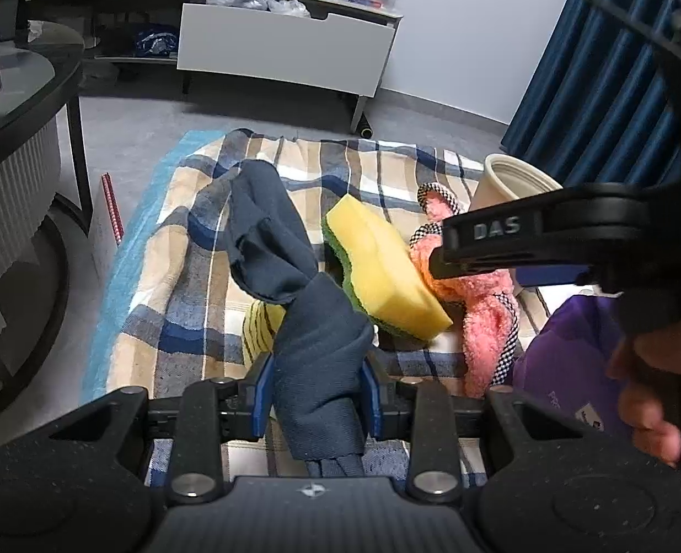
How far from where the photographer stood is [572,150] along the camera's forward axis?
119.8 cm

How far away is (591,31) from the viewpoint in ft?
3.435

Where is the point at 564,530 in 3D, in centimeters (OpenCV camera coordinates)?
(3.4, 3.7, 4.5)

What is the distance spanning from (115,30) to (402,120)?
3.611ft

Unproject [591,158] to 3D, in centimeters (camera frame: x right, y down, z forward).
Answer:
(81.2, -36.9, 109.1)

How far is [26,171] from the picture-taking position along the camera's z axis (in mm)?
358

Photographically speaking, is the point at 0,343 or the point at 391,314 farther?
the point at 0,343

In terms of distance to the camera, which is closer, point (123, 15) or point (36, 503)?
point (36, 503)

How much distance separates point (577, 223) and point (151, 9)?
1.280m

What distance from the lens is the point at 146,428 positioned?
0.086 metres

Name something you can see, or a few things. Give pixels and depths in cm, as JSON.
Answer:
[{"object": "dark blue cloth", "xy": [301, 289], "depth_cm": 13.9}, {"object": "plaid blanket", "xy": [185, 245], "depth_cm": 25.3}]

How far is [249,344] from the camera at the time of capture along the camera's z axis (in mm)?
221

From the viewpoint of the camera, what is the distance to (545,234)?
0.117 meters

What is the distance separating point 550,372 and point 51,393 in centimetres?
64.3

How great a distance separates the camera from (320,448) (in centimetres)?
12.8

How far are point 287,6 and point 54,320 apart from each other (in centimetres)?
94.5

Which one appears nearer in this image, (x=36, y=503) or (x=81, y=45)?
(x=36, y=503)

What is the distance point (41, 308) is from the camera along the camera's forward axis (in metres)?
0.561
